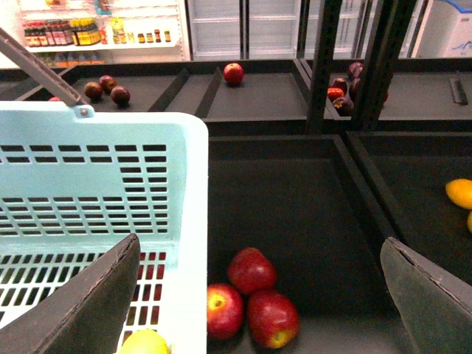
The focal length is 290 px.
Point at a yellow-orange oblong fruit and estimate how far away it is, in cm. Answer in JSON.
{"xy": [459, 193], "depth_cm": 68.6}
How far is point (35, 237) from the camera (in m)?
0.386
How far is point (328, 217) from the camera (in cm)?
68.1
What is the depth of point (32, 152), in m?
0.297
